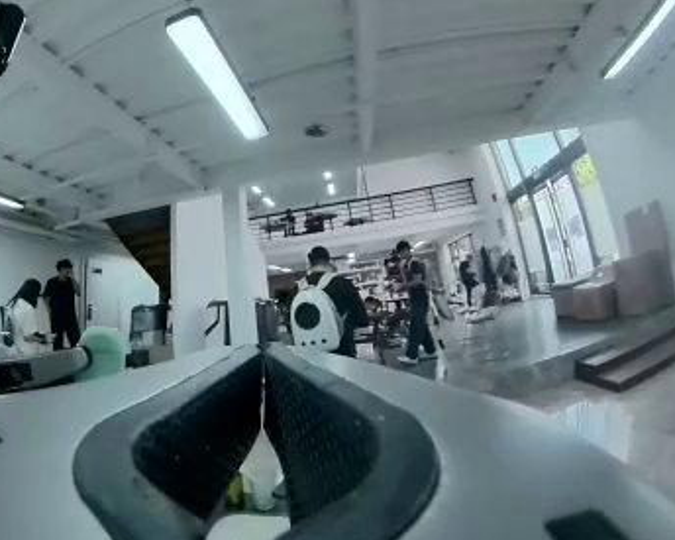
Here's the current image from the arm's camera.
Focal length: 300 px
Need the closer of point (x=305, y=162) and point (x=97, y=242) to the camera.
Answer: Point (x=305, y=162).
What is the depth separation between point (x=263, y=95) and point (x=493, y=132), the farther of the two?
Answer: 3.2 ft.
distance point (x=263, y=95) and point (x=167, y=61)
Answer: 2.6 ft.
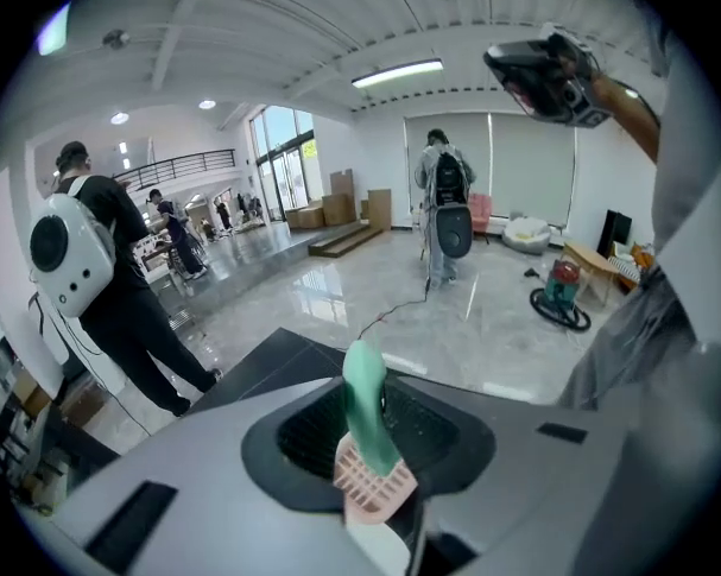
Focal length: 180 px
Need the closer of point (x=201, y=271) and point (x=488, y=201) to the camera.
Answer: Point (x=201, y=271).
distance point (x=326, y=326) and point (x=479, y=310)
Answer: 4.6 ft.
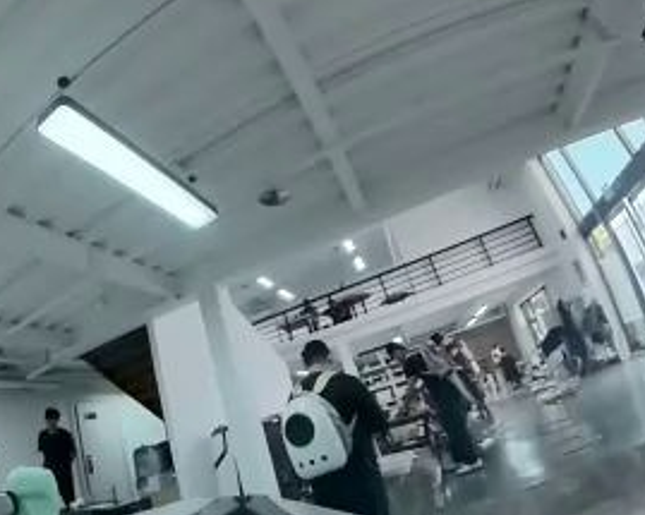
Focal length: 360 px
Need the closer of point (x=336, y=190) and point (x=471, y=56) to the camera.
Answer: Point (x=471, y=56).
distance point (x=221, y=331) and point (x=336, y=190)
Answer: 5.1 ft.
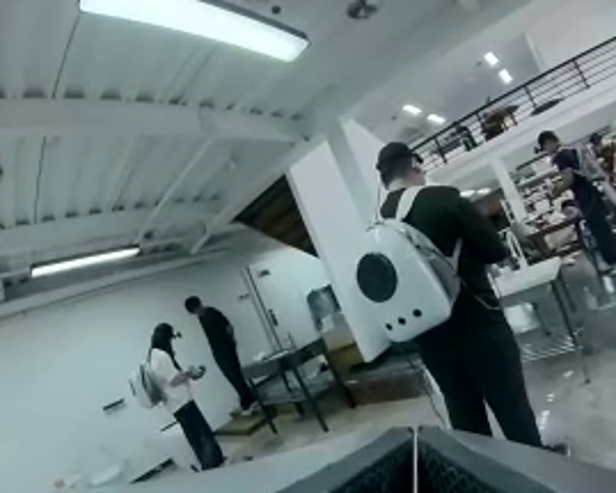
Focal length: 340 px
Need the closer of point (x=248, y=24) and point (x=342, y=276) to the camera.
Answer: Point (x=248, y=24).
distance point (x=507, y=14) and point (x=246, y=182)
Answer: 9.9 ft.
